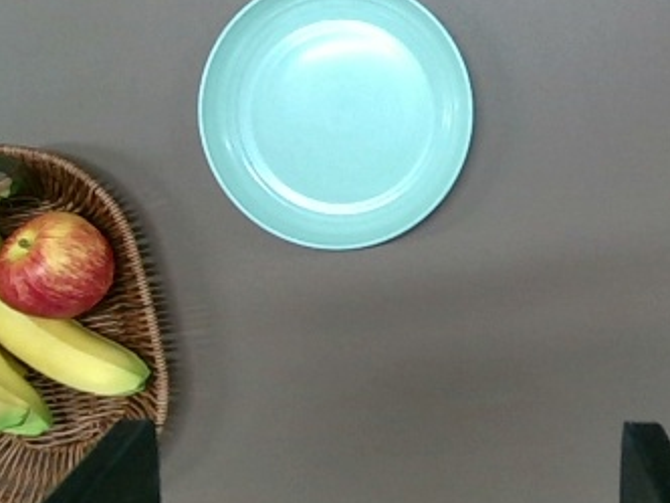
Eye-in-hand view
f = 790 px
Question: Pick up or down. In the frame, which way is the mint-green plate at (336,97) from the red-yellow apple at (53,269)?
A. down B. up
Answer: B. up

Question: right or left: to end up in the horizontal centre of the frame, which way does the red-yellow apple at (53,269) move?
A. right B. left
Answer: A. right

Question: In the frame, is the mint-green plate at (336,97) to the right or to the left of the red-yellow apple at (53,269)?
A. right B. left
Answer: A. right

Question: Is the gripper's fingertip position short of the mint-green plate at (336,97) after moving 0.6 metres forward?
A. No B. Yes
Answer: A. No

